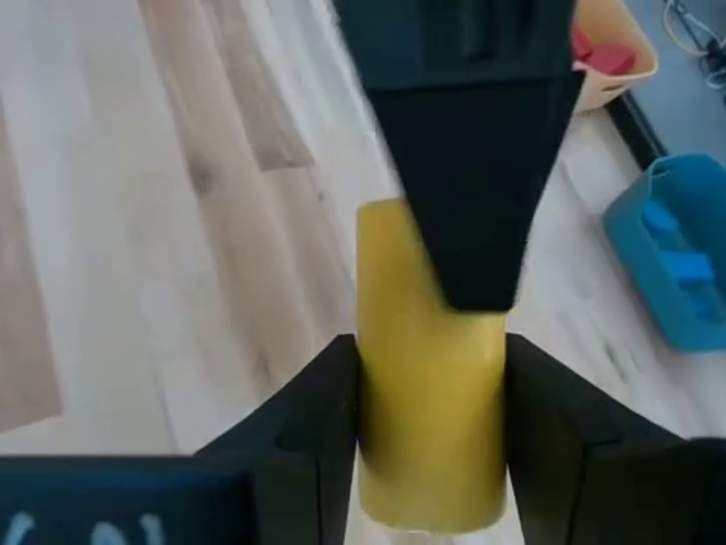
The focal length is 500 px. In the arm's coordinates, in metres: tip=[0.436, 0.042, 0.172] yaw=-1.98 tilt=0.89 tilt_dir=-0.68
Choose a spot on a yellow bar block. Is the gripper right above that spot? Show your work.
Yellow bar block: at (432, 348)
Where the gripper would land: (418, 359)
Offset right in the image ≈ -0.007 m (measured in the arm's xy plane; from this camera angle, the point appears right of the landing spot)
Offset up in the image ≈ -0.005 m (measured in the arm's xy plane; from this camera angle, the point appears above the landing spot)
Image right, in the arm's axes = (cos(yaw), sin(yaw)) = (cos(-1.98), sin(-1.98)) = (-0.398, -0.917)
Image up, in the arm's axes = (-sin(yaw), cos(yaw)) = (0.917, -0.398)
Move = offset right × image right + offset up × image up = -0.007 × (-0.398, -0.917) + (-0.005) × (0.917, -0.398) = (-0.002, 0.008) m
Target = tip + move = (0.436, 0.042) + (-0.002, 0.008) = (0.434, 0.050) m
Distance to move = √((-0.002)² + 0.008²) = 0.008 m
Lined up (within 0.02 m)? 0.008 < 0.02, so yes
